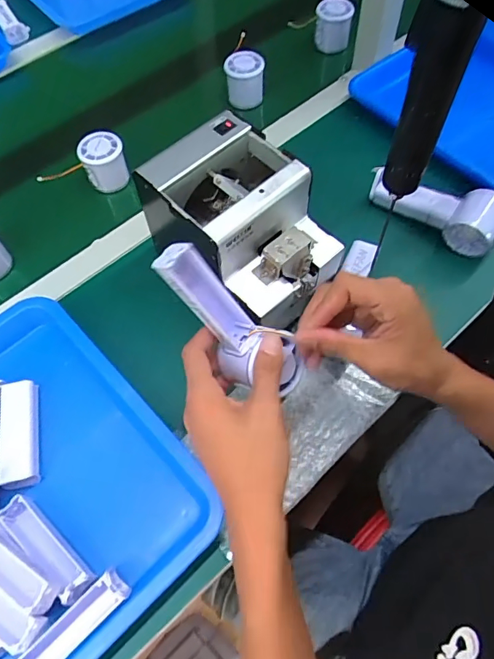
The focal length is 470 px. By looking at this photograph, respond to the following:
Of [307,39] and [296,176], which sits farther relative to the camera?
[307,39]

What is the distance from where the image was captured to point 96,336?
1.903 feet

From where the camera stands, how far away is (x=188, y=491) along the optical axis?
44.5cm

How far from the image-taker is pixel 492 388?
41.8 centimetres

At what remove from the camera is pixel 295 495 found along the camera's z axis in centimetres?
45.3

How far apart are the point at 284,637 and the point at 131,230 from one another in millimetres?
472

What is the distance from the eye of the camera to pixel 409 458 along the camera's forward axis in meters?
0.71

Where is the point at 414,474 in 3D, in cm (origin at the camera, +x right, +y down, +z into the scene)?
(24.0, 20.7, 68.2)

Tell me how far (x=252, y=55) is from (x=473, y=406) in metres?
0.59

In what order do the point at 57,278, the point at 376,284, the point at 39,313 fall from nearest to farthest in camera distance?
the point at 376,284, the point at 39,313, the point at 57,278

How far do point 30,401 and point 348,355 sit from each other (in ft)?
1.08

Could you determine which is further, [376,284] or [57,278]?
[57,278]

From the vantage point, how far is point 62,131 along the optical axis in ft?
2.56

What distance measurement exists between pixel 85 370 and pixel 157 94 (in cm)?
60.2

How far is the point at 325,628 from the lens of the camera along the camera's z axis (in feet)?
1.81

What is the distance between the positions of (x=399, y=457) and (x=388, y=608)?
35.4 centimetres

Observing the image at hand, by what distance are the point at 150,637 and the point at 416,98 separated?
495 mm

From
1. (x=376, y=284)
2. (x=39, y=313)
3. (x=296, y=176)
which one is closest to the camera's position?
(x=376, y=284)

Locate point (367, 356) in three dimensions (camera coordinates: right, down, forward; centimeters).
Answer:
(9.3, 2.0, 36.5)

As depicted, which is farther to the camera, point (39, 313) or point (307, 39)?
point (307, 39)

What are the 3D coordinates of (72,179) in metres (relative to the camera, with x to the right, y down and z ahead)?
(-0.236, -0.202, 0.628)

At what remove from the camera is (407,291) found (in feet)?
1.17

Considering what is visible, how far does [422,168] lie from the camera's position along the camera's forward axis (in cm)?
40.3
